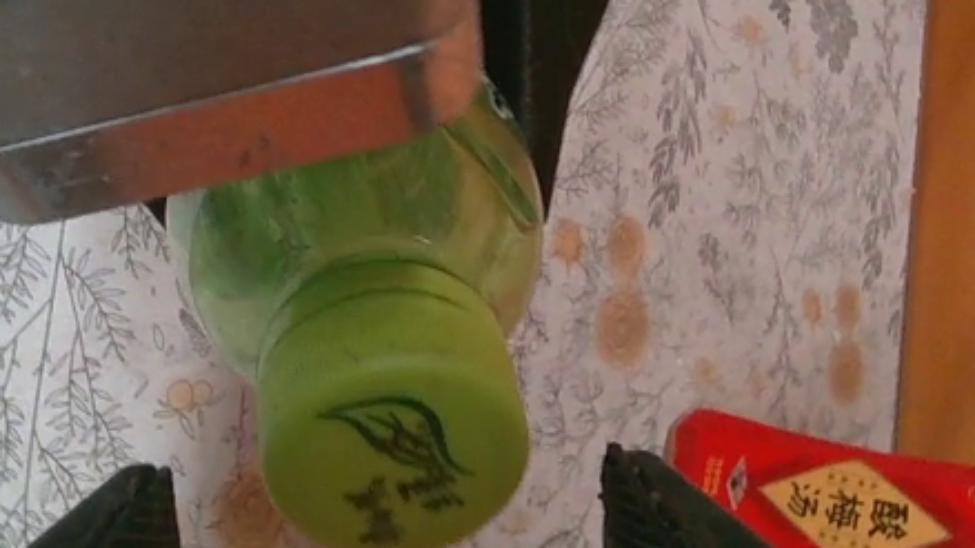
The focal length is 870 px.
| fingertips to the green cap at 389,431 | 9 millimeters. |
